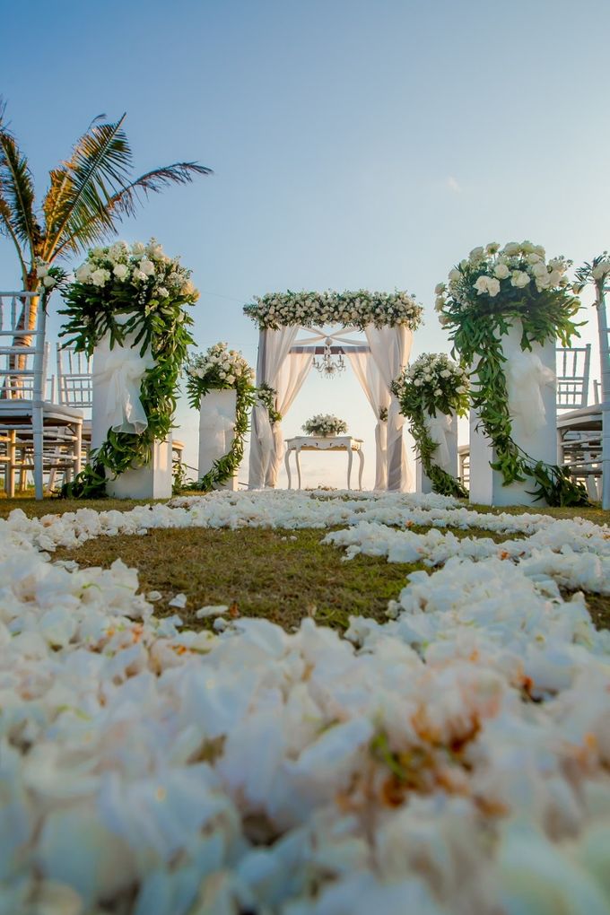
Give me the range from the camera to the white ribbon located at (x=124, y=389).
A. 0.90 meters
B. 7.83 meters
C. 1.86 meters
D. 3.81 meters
D. 3.81 meters
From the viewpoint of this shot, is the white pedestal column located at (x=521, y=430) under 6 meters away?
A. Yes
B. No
A. Yes
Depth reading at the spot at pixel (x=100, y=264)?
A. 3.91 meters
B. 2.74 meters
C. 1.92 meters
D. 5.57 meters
A. 3.91 meters
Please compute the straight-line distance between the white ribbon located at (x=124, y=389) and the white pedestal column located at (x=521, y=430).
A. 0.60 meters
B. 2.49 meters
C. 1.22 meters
B. 2.49 meters
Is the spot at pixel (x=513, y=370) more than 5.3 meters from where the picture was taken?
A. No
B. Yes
A. No
